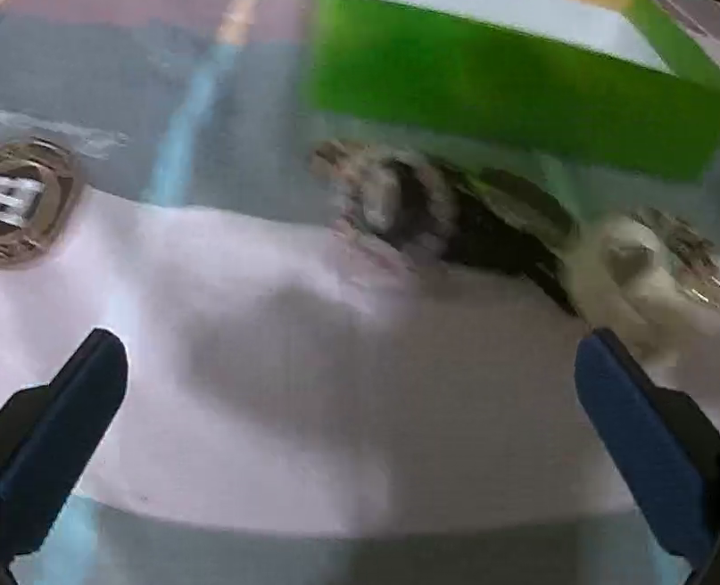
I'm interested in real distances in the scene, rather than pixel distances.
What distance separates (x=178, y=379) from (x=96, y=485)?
0.05 metres

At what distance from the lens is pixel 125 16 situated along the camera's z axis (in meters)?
0.32

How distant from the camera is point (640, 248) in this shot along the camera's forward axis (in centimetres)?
21.7

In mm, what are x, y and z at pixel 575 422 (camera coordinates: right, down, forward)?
(84, 55, 203)

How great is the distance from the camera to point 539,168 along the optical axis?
300mm

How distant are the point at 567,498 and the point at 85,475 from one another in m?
0.16

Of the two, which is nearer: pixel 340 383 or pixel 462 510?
pixel 462 510

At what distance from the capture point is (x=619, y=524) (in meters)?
0.18

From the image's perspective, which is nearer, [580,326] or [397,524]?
[397,524]

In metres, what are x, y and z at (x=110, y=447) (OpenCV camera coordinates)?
(-0.080, 0.054, 0.163)

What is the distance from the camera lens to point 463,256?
0.23 m

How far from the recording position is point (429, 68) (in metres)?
0.26

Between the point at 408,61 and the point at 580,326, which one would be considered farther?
the point at 408,61

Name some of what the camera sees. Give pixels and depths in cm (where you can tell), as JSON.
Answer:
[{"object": "green open box", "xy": [514, 79], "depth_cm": 26.8}, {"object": "dark beaded bracelet", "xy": [402, 200]}, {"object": "round metal badge", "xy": [5, 204], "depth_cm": 20.8}, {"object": "white watch", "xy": [643, 258], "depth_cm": 21.8}]

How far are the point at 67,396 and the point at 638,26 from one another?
0.49 meters

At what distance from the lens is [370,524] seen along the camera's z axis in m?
0.17

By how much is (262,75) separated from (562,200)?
0.19m

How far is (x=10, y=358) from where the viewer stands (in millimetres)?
170
